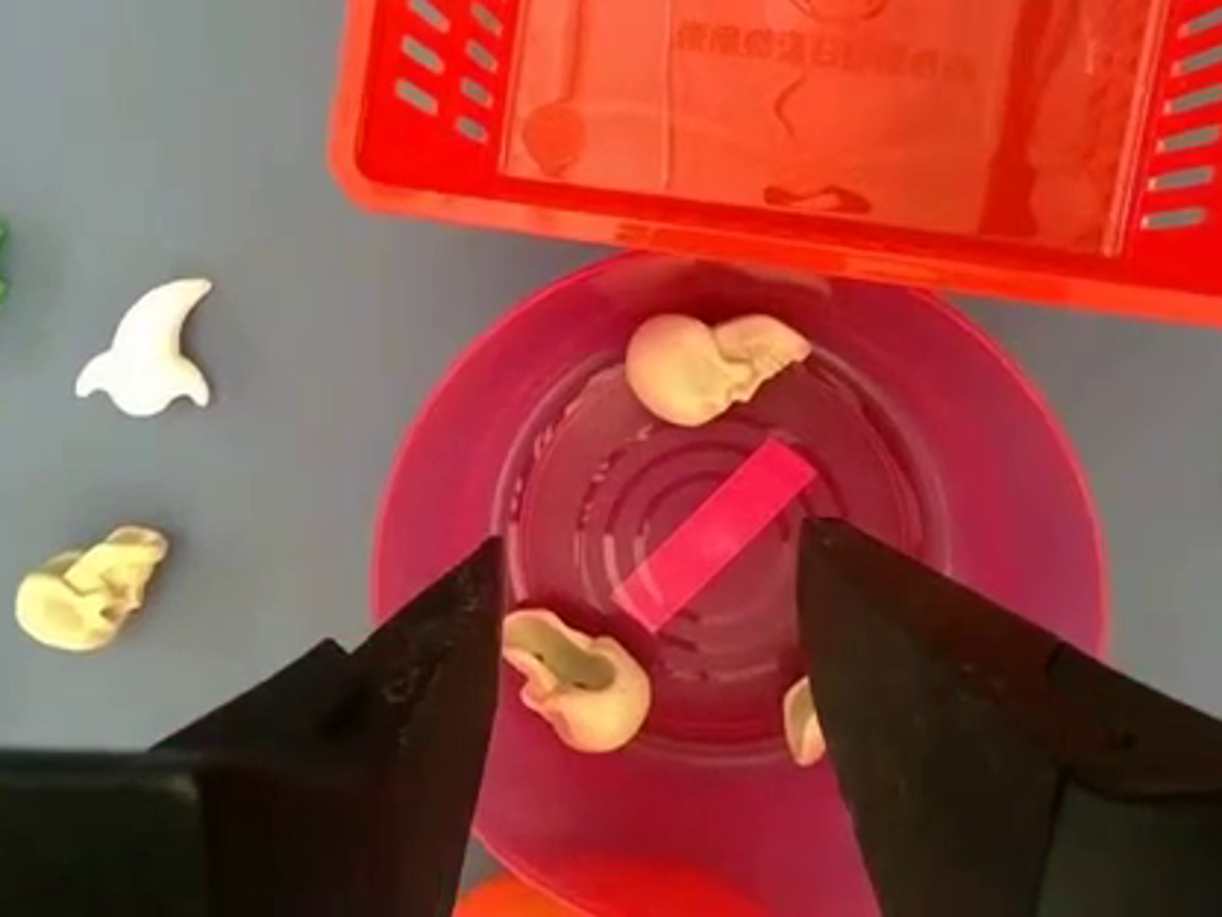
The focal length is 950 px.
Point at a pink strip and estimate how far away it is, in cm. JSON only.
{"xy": [724, 533], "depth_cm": 19.6}
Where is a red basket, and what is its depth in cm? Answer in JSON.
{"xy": [471, 154], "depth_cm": 17.9}
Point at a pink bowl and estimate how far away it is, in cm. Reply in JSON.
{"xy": [445, 495], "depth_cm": 17.7}
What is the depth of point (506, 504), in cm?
19.8
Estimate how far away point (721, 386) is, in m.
0.173
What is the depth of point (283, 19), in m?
0.202
